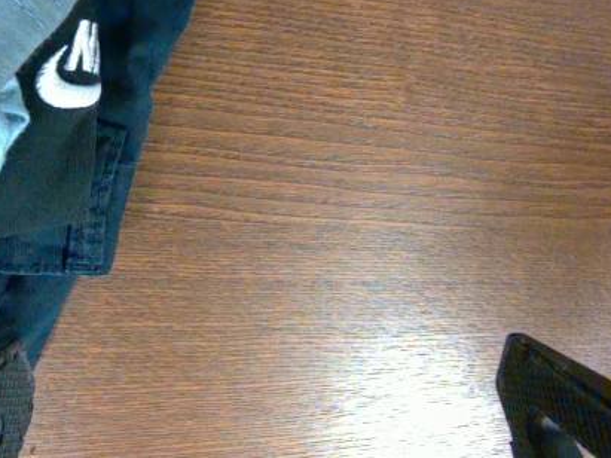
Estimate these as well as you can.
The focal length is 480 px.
1. Which side of the gripper, from the camera's view, would a correct description put the white logo on, right or left?
left
2. Moving the white logo which way, right or left, would make it less off-centre in the picture?
right
